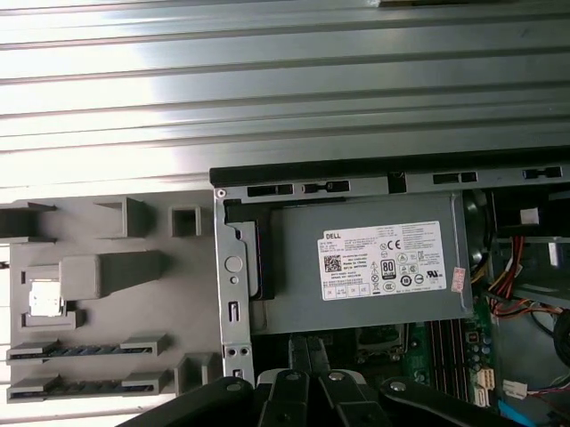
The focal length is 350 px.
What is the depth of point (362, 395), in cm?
10.1
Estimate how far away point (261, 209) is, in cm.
20.8
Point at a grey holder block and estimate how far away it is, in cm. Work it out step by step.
Pixel: (87, 276)
Edges: (109, 254), (112, 292)
Apparent size = sqrt((112 - 109)^2 + (292 - 254)^2) = 38 px
Physical size: about 2.7 cm
Distance from the camera = focal length * physical size / apparent size = 350 * 2.7 / 38 = 24.9 cm
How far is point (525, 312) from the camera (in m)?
0.344
